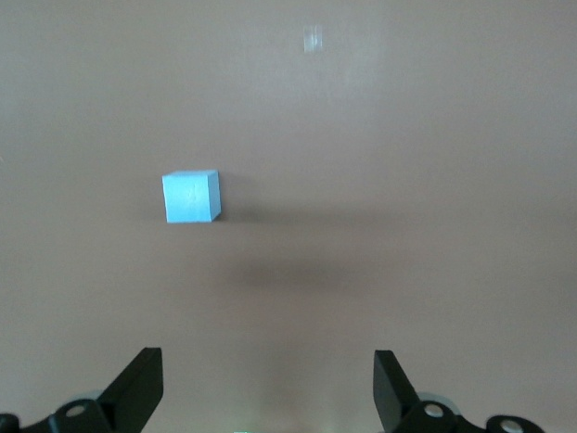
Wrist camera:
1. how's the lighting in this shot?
dim and soft, with faint shadows
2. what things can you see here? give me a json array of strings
["light blue block", "two black gripper fingers", "plain grayish-brown surface"]
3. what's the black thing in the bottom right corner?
a gripper finger
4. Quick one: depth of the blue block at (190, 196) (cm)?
From the lens, the blue block at (190, 196) is about 46.7 cm away.
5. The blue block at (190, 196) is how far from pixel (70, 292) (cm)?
Between pixel (70, 292) and the blue block at (190, 196), the distance is 27.5 cm.
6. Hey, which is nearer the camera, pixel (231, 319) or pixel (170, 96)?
Between pixel (170, 96) and pixel (231, 319), the nearer to the camera turns out to be pixel (170, 96).
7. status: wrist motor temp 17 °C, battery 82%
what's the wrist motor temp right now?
the wrist motor is at 17 °c.
